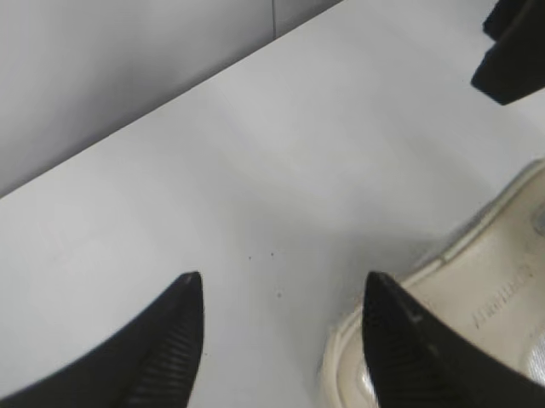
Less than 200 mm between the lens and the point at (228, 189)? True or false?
false

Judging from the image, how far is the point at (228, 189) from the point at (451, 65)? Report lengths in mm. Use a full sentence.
The Euclidean distance from the point at (228, 189) to the point at (451, 65) measures 261 mm.

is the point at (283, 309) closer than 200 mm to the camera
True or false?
false

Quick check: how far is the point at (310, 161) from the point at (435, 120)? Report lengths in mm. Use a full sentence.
As the crow flies, the point at (310, 161) to the point at (435, 120) is 127 mm.

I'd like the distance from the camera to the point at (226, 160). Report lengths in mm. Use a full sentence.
Looking through the camera, the point at (226, 160) is about 395 mm away.

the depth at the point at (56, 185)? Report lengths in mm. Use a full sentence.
From the look of it, the point at (56, 185) is 393 mm from the camera.

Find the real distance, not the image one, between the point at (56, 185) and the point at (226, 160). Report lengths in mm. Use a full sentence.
The real-world distance between the point at (56, 185) and the point at (226, 160) is approximately 160 mm.

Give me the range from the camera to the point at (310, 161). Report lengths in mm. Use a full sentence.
The point at (310, 161) is at a depth of 390 mm.

